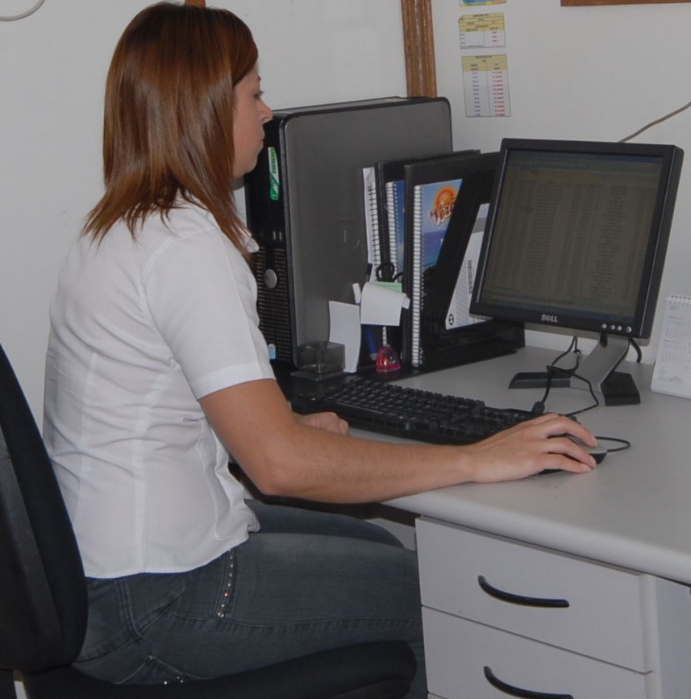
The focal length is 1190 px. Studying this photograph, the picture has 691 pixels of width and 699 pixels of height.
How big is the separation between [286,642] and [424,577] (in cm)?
21

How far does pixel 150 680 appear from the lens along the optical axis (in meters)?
1.51

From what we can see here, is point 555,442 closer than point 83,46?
Yes

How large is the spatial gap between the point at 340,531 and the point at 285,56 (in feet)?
3.25

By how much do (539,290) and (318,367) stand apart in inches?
16.3

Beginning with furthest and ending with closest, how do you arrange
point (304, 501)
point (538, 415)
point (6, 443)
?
point (304, 501)
point (538, 415)
point (6, 443)

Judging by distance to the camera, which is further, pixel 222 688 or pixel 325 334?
pixel 325 334

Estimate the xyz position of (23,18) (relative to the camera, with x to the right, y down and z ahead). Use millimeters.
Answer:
(-530, -546, 1974)

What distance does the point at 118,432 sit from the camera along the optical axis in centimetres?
152

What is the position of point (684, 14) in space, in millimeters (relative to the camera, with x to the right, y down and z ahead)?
(563, -557, 1978)

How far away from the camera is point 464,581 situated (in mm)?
1562

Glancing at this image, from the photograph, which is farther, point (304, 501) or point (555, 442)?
point (304, 501)

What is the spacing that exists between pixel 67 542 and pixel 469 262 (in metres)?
1.04

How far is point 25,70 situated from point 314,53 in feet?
2.05

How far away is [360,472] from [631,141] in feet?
3.12

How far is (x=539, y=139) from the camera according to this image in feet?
7.24

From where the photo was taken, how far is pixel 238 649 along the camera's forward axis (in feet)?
4.95

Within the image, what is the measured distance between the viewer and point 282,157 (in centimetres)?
209

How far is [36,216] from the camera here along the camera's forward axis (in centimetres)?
204

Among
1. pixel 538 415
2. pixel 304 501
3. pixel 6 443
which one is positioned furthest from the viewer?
pixel 304 501

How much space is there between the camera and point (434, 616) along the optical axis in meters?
1.61

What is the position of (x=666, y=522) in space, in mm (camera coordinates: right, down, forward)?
(376, 202, 1392)

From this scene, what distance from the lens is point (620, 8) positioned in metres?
2.08
